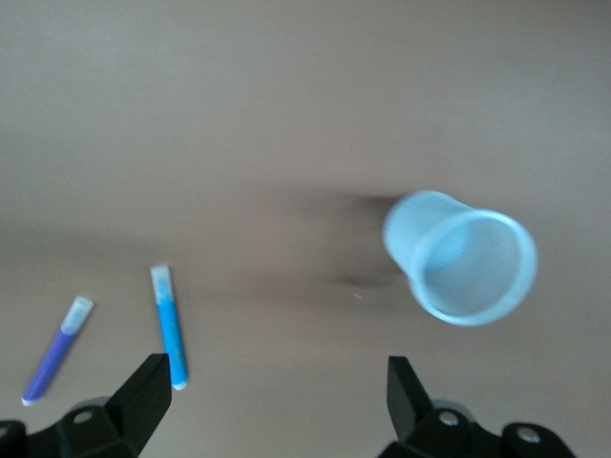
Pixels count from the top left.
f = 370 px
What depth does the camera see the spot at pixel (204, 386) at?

15.4 in

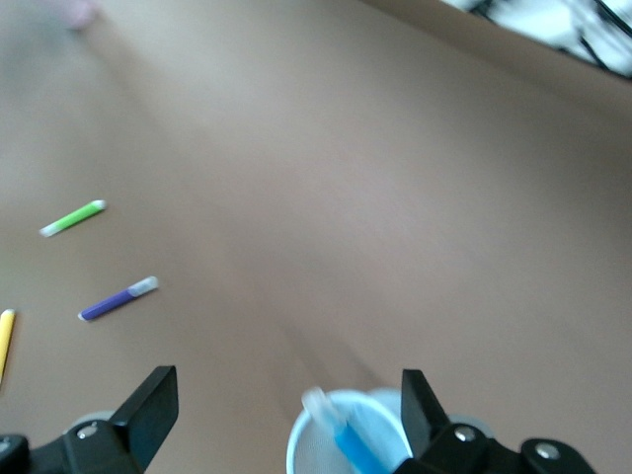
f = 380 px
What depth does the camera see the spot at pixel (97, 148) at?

25.1 in

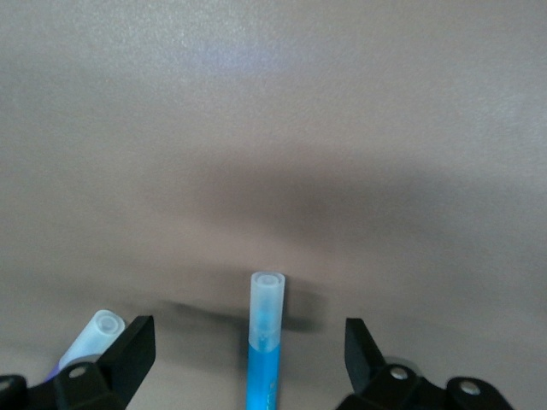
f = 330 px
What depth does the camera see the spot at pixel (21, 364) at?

6.8 in

